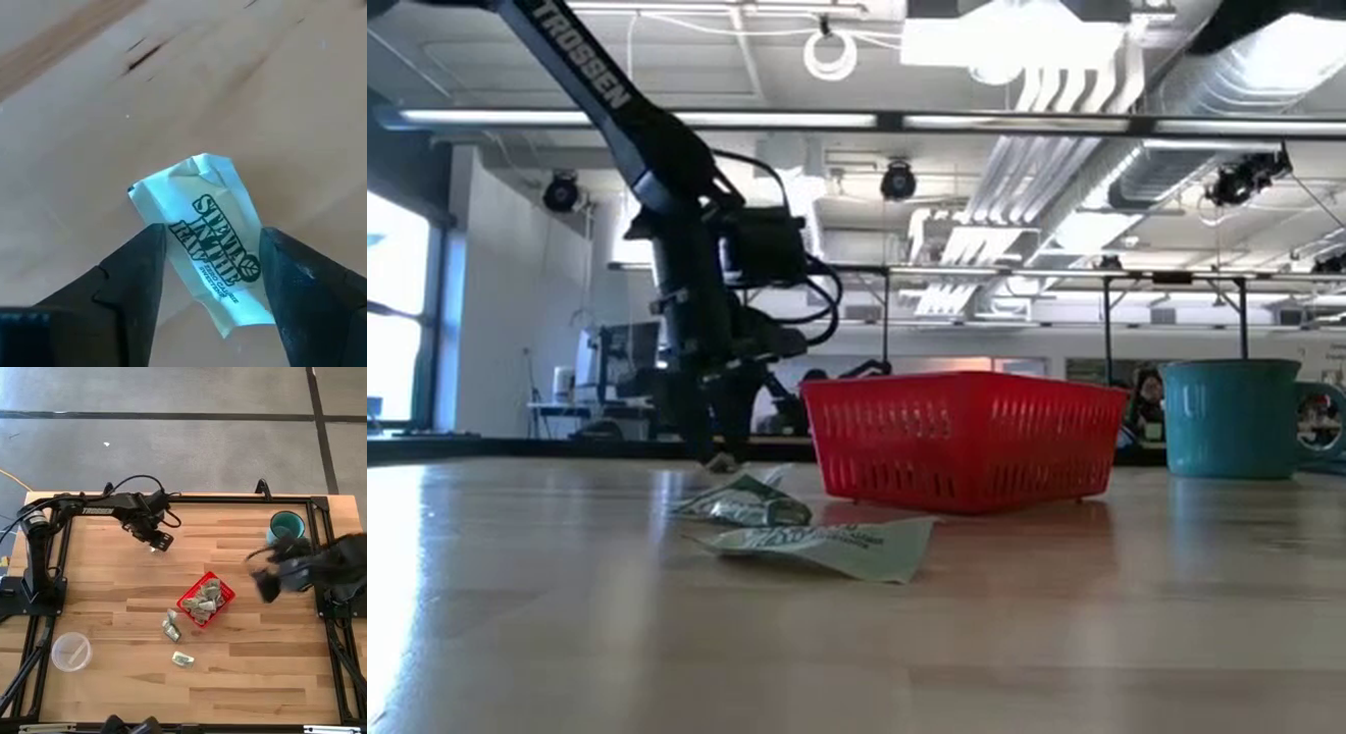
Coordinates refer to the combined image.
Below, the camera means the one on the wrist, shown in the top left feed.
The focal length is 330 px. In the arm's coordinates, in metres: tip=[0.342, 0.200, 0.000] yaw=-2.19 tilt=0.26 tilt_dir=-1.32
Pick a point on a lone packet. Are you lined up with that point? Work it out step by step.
Lone packet: at (208, 240)
Spot straight below the gripper: (216, 244)
Error right in the image ≈ -0.004 m
Error up in the image ≈ 0.003 m
Image right, in the arm's axes = (cos(yaw), sin(yaw)) = (cos(-2.19), sin(-2.19)) = (-0.580, -0.814)
Image up, in the arm's axes = (-sin(yaw), cos(yaw)) = (0.814, -0.580)
Move = error right × image right + error up × image up = -0.004 × (-0.580, -0.814) + 0.003 × (0.814, -0.580) = (0.005, 0.002) m
Goal = tip + move = (0.342, 0.200) + (0.005, 0.002) = (0.347, 0.202) m
Length of the move = √(0.005² + 0.002²) = 0.005 m
Lined up (within 0.02 m)? 0.005 < 0.02, so yes
